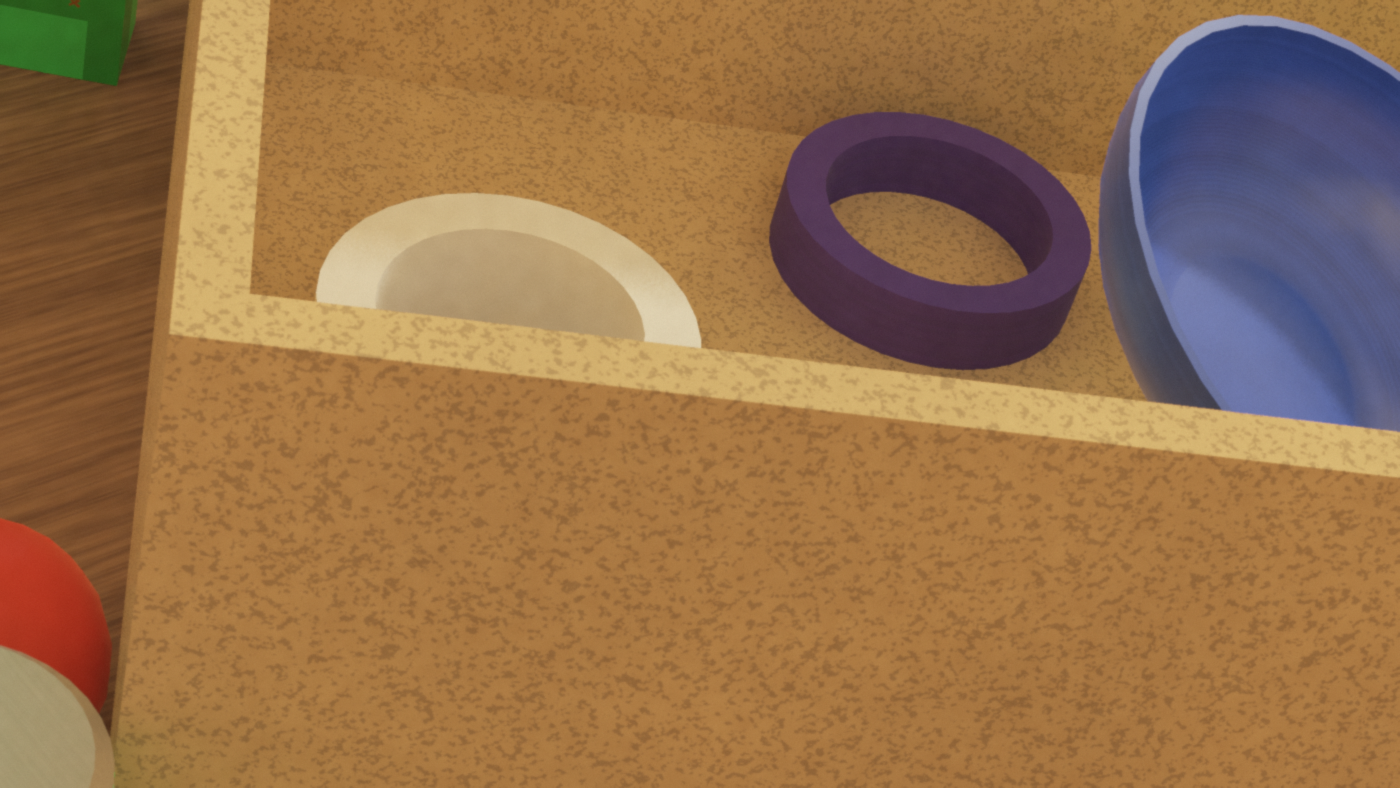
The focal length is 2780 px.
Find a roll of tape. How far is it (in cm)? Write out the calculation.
Position in the image: (905, 298)
Edge pixels: (780, 191), (1077, 290)
Span in pixels = √((1077 - 780)² + (290 - 191)²) = 313 px
Physical span ≈ 9.9 cm
Depth = focal length × physical span / span in pixels = 2780 × 9.9 / 313 = 87.9 cm
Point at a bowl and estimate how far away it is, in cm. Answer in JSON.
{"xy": [1259, 225], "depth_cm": 74.4}
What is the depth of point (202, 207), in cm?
51.3
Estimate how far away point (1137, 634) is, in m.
0.557
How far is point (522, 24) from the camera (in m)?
0.913
